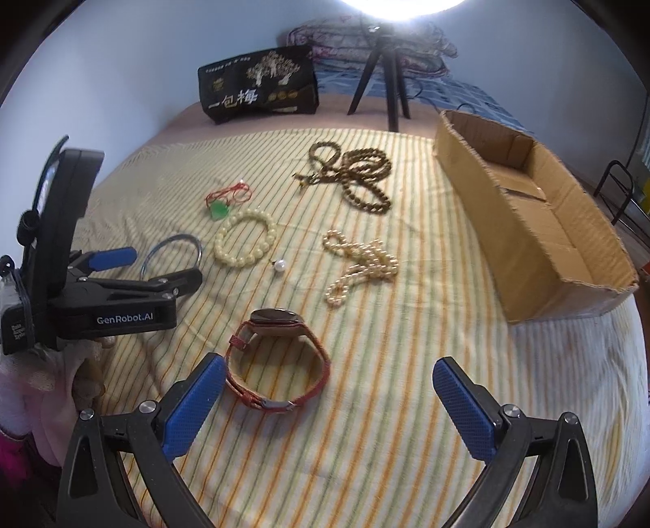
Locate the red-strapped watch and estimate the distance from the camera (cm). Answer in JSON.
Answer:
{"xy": [278, 359], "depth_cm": 14.4}

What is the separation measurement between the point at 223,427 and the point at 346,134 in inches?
14.22

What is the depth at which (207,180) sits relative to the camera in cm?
26.3

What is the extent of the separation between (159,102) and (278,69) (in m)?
0.36

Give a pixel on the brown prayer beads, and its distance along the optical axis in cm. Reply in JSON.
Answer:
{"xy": [358, 178], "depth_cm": 23.9}

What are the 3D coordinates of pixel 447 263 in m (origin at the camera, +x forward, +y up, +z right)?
(0.178, 0.015, 0.094)

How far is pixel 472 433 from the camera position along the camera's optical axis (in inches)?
2.51

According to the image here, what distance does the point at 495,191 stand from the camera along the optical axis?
0.456 feet

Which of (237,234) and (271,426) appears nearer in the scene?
(271,426)

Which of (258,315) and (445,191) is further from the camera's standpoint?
(445,191)

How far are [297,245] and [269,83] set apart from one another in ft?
1.23

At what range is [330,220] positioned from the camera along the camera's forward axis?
0.679 feet

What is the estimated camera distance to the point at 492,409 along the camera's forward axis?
2.43 inches

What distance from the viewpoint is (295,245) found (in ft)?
0.63

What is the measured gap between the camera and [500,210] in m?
0.14

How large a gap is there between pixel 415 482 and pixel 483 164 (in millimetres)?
218

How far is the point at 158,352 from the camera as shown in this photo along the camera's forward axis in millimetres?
146

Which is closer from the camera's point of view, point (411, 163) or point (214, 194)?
point (214, 194)

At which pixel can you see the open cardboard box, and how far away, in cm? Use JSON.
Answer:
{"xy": [527, 227], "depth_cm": 11.0}

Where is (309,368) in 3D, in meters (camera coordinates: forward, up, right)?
(0.140, -0.050, -0.010)

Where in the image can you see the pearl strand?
(360, 266)
